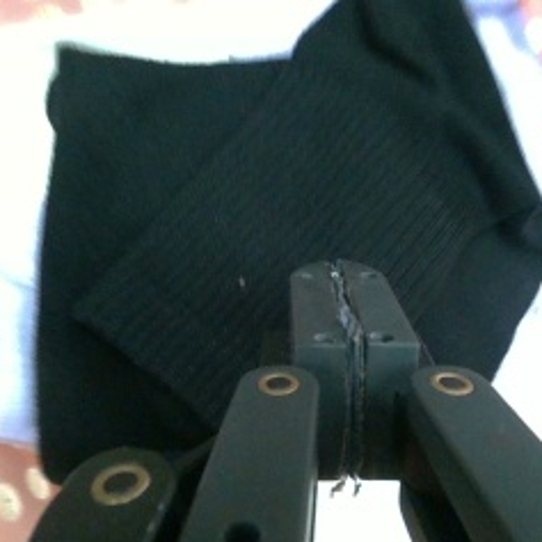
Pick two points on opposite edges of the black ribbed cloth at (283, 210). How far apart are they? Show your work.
True span ≈ 14.5 cm
Edges: (41, 269), (519, 154)
Apparent span = √((519 − 41)² + (269 − 154)²) = 492 px
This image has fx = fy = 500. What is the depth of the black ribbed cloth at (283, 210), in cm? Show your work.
Depth = focal length × true span ÷ apparent span = 500 × 14.5 ÷ 492 = 14.7 cm
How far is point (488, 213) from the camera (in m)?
0.148
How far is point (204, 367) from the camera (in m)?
0.116
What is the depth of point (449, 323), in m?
0.132
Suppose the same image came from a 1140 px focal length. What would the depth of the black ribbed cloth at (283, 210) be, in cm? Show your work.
Depth = focal length × true span ÷ apparent span = 1140 × 14.5 ÷ 492 = 33.6 cm
